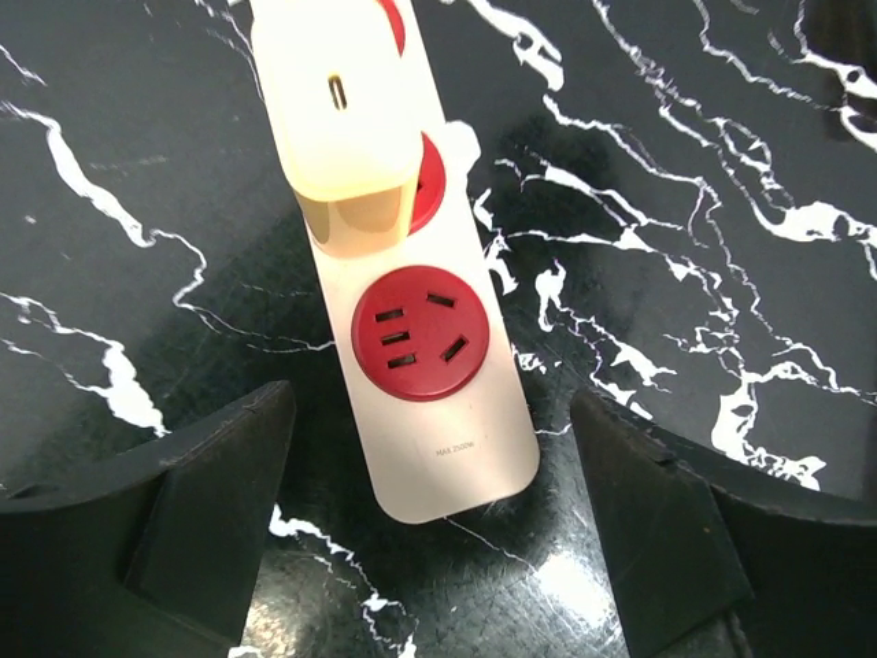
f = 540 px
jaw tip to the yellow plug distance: 8 centimetres
